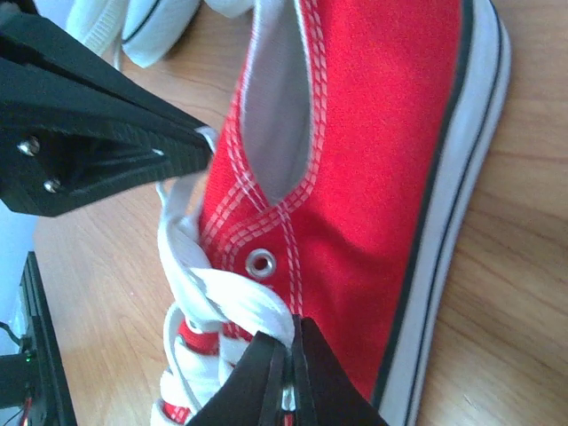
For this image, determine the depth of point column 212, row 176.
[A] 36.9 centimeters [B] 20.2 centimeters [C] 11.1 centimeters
C
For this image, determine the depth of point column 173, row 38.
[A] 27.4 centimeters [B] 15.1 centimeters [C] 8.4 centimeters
A
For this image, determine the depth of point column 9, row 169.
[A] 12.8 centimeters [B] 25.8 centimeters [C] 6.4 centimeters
A
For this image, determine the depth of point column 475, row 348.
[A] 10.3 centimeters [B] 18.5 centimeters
A
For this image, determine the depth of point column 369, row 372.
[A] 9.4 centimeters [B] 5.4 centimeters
A
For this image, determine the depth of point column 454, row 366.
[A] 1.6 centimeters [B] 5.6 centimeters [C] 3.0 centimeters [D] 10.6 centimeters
D
